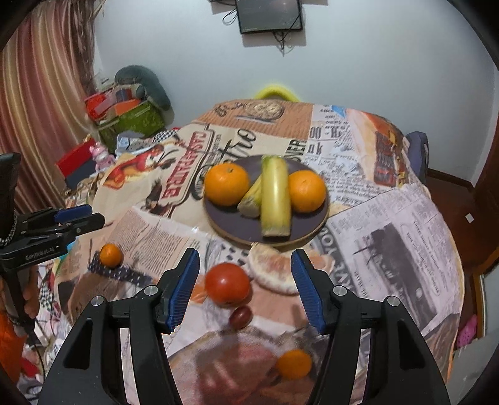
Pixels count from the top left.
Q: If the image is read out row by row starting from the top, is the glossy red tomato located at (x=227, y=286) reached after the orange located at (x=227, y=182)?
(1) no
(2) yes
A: (2) yes
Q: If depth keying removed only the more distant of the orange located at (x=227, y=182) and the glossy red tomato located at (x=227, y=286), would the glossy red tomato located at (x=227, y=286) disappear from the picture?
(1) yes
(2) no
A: (2) no
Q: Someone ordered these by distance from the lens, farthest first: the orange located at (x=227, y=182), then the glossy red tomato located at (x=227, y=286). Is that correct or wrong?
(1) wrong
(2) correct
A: (2) correct
